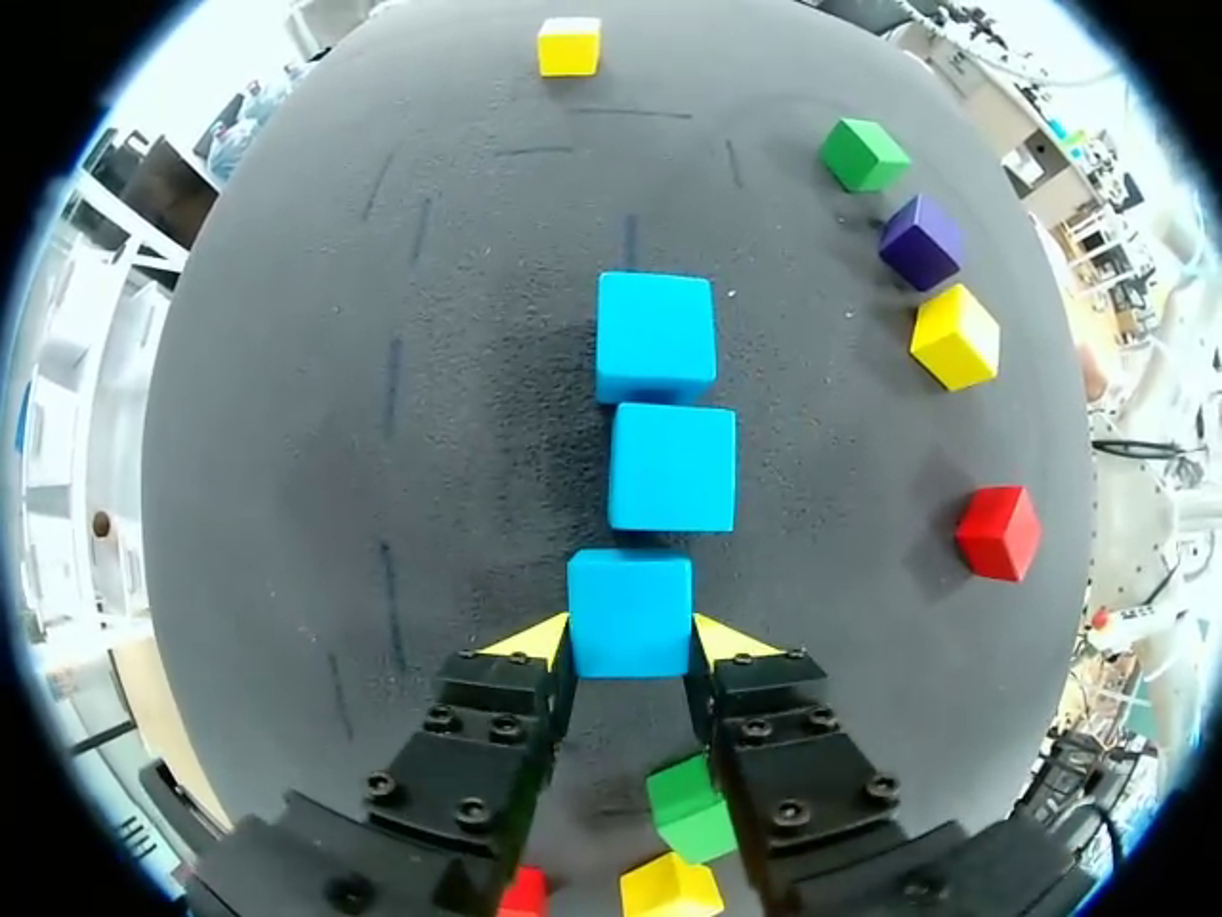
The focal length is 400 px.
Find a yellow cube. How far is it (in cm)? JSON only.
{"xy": [957, 339], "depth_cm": 11.0}
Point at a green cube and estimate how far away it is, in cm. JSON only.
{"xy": [850, 153], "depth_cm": 12.4}
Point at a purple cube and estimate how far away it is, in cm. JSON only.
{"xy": [923, 239], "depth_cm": 11.4}
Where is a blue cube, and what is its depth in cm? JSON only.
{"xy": [655, 354], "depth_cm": 9.5}
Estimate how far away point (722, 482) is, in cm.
9.4
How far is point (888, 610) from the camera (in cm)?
12.7
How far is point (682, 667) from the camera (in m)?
0.091
